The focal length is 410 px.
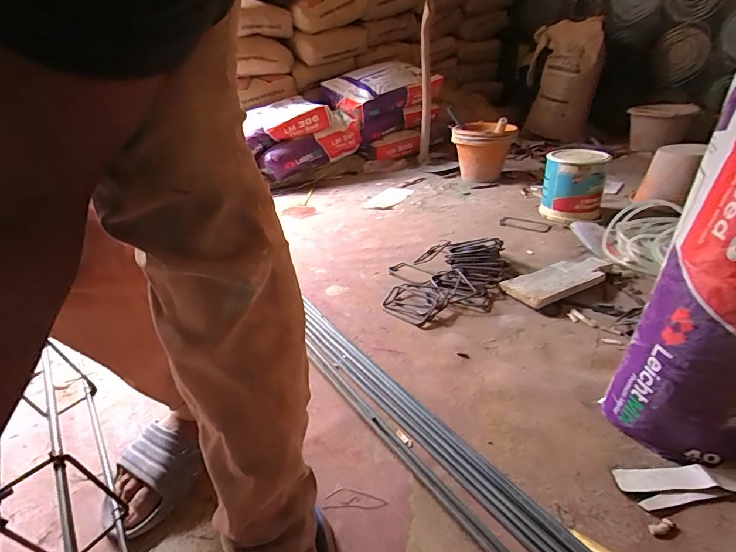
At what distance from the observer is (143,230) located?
242 millimetres

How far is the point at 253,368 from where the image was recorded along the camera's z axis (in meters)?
0.30

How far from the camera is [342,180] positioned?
195.8cm

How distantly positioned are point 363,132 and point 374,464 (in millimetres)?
1865

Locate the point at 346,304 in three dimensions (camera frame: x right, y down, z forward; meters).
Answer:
(-0.051, 0.066, 0.952)

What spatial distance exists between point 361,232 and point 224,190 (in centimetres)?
109.4

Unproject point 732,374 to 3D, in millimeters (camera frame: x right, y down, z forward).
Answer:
(406, 110, 455)

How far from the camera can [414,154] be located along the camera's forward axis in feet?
7.50

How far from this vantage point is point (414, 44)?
8.173 ft

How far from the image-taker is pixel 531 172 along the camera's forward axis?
6.842ft

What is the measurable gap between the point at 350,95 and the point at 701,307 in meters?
1.99

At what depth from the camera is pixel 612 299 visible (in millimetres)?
959

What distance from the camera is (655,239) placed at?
114.7 cm

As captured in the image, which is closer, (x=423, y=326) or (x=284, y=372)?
(x=284, y=372)

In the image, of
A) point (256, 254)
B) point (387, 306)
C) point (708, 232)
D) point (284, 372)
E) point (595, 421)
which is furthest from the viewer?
point (387, 306)

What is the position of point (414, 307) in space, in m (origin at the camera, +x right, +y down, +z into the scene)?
(0.103, 0.071, 0.905)

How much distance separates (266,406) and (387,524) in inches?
11.25

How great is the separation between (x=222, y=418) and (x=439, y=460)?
0.35 metres

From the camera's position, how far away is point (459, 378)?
0.71m

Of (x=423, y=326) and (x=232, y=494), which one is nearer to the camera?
(x=232, y=494)

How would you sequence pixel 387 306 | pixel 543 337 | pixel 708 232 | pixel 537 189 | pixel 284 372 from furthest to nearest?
pixel 537 189, pixel 387 306, pixel 543 337, pixel 708 232, pixel 284 372

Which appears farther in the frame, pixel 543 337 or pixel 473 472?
pixel 543 337

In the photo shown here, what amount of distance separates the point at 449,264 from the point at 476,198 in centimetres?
72.9
